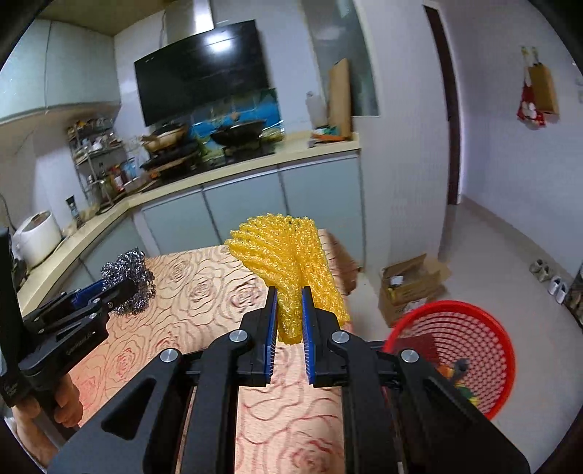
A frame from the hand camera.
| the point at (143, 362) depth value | 0.27 m. |
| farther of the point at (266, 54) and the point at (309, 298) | The point at (266, 54). |
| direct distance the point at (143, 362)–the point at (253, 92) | 1.50 m. |
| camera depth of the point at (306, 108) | 1.31 m. |
